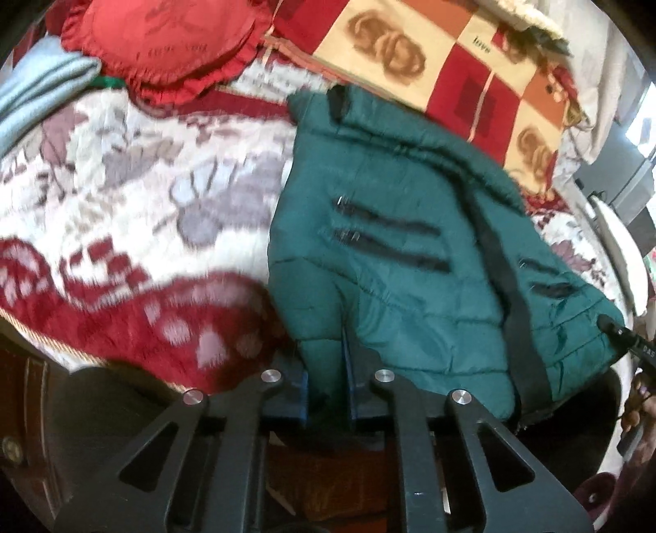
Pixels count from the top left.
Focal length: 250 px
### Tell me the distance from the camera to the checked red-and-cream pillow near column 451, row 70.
Approx. 409 mm.

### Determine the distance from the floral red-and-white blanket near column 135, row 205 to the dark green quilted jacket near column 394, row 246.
Approx. 252 mm.

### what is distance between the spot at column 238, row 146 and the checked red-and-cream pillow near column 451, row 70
Approx. 538 mm.

